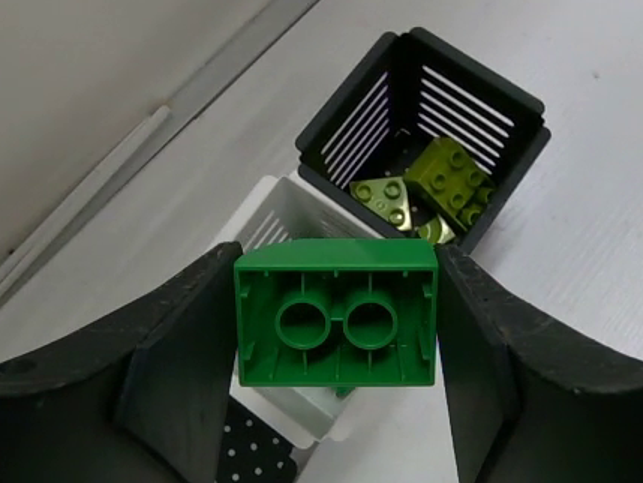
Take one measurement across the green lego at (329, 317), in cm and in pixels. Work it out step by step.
Actual size ≈ 4.4 cm
Edges: (237, 317), (435, 317)
Apparent size = 435 - 237 = 198 px
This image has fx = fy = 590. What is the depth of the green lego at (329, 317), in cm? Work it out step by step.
Depth = focal length · actual size / apparent size = 590 · 4.4 / 198 = 13.1 cm
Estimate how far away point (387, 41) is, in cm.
25.8
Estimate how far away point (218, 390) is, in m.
0.123
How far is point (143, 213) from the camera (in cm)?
35.5
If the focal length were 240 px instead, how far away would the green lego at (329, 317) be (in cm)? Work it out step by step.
Depth = focal length · actual size / apparent size = 240 · 4.4 / 198 = 5.3 cm
